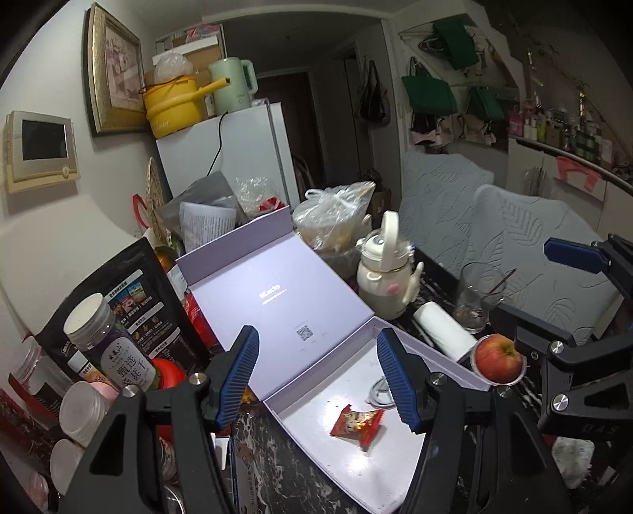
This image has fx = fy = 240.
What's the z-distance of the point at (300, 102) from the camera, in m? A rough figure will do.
3.05 m
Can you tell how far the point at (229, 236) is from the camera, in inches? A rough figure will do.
15 in
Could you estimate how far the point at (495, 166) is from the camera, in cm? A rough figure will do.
153 cm
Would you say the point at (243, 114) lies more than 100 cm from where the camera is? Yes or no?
no
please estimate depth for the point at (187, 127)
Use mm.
698 mm
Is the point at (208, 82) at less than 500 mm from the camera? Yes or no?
no
